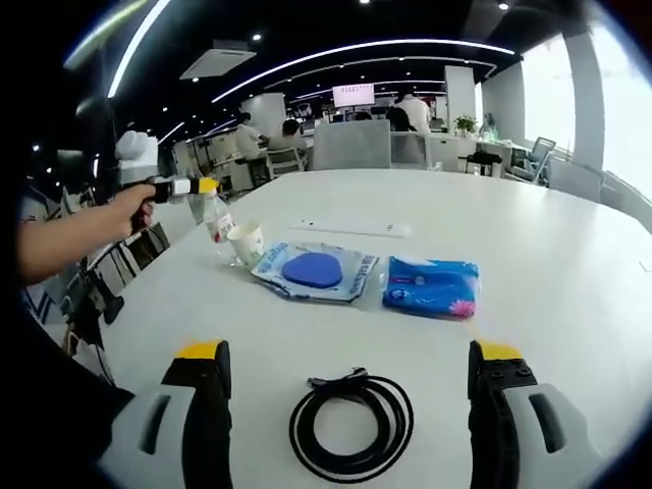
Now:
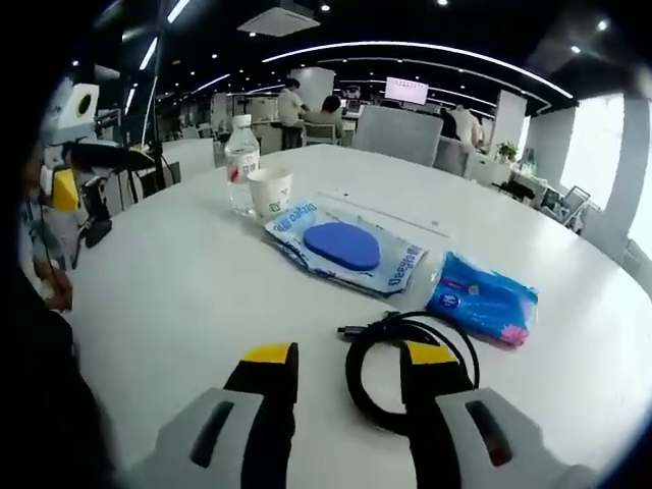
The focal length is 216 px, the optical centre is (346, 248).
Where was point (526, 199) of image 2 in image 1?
[495, 164]
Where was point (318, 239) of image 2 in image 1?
[293, 272]
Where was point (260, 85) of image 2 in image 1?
[215, 124]
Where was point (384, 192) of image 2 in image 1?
[344, 210]
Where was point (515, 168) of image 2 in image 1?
[478, 137]
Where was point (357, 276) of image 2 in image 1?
[326, 292]
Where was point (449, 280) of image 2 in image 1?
[398, 278]
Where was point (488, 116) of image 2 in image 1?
[441, 93]
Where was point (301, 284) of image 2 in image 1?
[285, 310]
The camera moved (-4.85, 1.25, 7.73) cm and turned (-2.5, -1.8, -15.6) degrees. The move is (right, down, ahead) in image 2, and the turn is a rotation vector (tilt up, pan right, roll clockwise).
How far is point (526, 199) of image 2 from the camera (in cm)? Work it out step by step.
Same point in image 1: (495, 164)
Lens distortion: too large to triangulate
Depth by eye ≈ 178.2 cm
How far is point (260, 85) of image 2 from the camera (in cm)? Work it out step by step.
Same point in image 1: (215, 124)
Lens distortion: too large to triangulate
Depth by eye ≈ 429.6 cm
